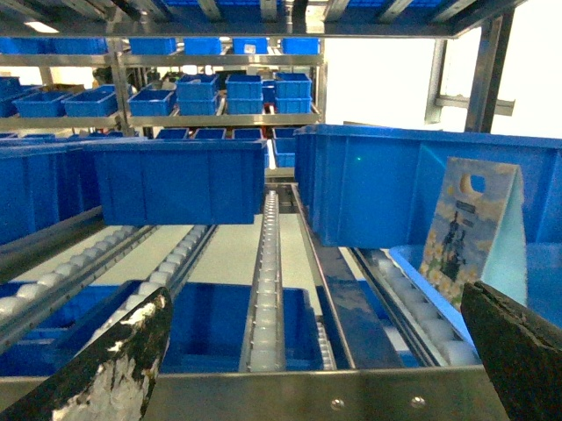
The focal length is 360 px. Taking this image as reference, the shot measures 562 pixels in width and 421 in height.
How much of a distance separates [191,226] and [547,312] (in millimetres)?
617

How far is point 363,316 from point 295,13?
0.876 metres

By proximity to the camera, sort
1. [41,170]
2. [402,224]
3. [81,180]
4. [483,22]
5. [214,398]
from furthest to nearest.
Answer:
[483,22], [81,180], [41,170], [402,224], [214,398]

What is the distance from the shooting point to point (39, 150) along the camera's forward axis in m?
0.614

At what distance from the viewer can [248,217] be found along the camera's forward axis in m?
0.742

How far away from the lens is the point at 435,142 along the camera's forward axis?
47.0cm

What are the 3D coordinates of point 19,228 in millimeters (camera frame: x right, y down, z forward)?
(-437, 19, 567)

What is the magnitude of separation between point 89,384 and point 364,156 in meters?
0.446

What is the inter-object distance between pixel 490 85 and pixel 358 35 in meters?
0.373

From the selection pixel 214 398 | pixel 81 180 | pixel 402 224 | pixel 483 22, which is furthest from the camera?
pixel 483 22

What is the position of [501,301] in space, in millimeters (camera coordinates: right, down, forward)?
(52, 21, 86)

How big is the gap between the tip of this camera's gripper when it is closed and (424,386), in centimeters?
19.9

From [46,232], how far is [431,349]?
24.64 inches

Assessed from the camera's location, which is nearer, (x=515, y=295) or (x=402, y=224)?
(x=515, y=295)

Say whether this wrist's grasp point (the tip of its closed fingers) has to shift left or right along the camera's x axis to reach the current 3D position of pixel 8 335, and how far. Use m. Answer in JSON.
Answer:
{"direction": "left", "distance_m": 0.315}

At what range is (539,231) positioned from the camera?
20.07 inches

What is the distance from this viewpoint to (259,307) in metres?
0.399

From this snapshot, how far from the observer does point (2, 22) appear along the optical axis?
0.960 m

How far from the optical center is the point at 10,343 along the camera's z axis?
38.2 centimetres

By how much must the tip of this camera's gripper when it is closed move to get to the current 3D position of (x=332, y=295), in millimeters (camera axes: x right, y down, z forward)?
(38, 63, 284)

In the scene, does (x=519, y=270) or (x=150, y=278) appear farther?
(x=150, y=278)

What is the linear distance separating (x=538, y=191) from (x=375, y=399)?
41.9 centimetres

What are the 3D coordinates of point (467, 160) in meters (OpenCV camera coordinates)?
(0.180, -0.058, 0.356)

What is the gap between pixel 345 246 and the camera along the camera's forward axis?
516mm

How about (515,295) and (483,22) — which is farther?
(483,22)

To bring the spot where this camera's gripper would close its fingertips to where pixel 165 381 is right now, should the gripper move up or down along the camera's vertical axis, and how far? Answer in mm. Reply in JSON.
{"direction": "down", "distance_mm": 91}

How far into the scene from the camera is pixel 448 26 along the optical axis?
3.187 feet
